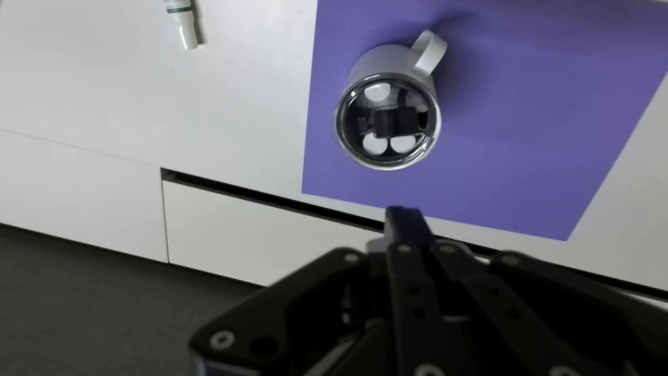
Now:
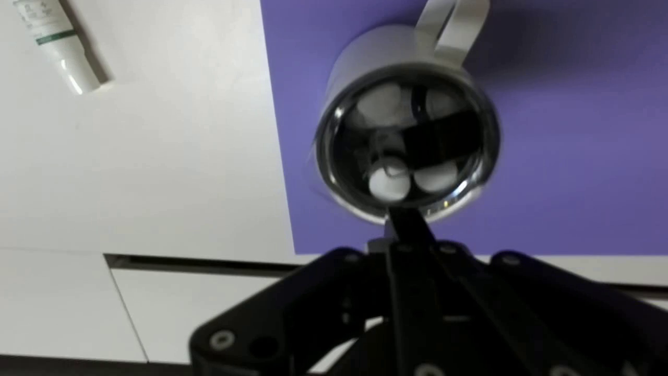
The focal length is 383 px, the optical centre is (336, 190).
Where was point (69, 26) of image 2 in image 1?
[189, 4]
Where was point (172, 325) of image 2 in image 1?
[197, 233]
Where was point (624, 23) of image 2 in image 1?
[544, 73]
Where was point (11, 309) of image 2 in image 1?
[78, 198]
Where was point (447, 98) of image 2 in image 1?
[417, 97]
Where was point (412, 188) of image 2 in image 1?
[387, 148]
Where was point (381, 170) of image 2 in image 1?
[371, 134]
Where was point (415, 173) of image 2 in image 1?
[391, 139]
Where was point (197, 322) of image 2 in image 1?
[216, 233]
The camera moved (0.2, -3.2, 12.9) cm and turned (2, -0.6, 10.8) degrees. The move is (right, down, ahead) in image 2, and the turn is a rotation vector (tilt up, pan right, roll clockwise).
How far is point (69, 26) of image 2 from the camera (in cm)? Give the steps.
Same point in image 1: (189, 4)
Lens distortion: small
Corrected for the turn = (189, 4) rotated by (-2, 0.6, -10.8) degrees = (165, 51)
Parallax in x = 165 - 69 = 96 px
Pixels from centre = 165 - 336 = -171 px
Depth = (focal length · move right - pixels from centre · move ahead) / parallax = (383 · 0.2 - (-171) · 12.9) / 96 = (76.6 - (-2205.9)) / 96 = 2282.5 / 96 = 23.8 cm
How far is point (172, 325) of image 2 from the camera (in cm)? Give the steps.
Same point in image 1: (197, 233)
Lens distortion: small
Corrected for the turn = (197, 233) rotated by (-2, 0.6, -10.8) degrees = (213, 271)
Parallax in y = 271 - 325 = -54 px
Pixels from centre = 271 - 190 = 81 px
Depth = (focal length · move down - pixels from centre · move ahead) / parallax = (383 · (-3.2) - 81 · 12.9) / (-54) = (-1225.6 - 1044.9) / (-54) = -2270.5 / (-54) = 42.0 cm
